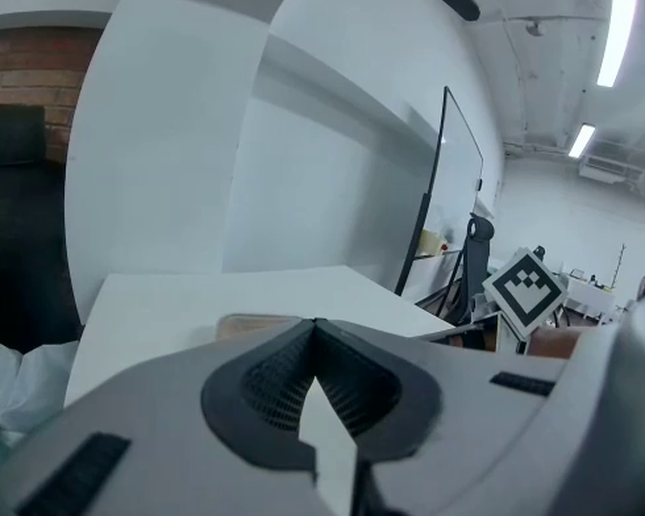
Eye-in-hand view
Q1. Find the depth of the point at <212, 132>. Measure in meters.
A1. 0.363 m

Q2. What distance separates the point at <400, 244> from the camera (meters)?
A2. 1.435 m

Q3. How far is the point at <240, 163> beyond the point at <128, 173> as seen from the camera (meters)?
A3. 0.297 m

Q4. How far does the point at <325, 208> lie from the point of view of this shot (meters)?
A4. 0.886 m

